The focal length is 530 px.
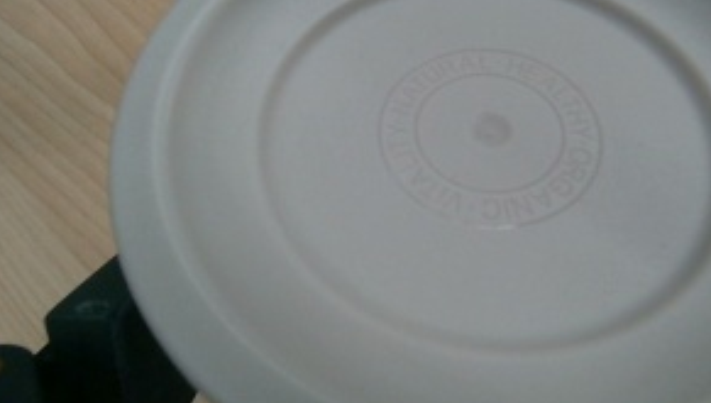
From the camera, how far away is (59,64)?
26.1 centimetres

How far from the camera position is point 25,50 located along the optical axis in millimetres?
267

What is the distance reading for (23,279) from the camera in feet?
0.658

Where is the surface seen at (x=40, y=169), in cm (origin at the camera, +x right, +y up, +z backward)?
(-12.6, 1.3, -22.8)

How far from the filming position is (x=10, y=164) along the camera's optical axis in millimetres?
230

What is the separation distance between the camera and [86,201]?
218mm

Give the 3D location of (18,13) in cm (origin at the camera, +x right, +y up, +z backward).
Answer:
(-16.7, 9.4, -28.2)

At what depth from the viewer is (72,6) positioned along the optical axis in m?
0.285

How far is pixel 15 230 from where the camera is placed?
212 mm

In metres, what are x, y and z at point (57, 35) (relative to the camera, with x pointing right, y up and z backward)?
(-0.144, 0.081, -0.273)

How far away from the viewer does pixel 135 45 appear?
0.878 feet

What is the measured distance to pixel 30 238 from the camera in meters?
0.210
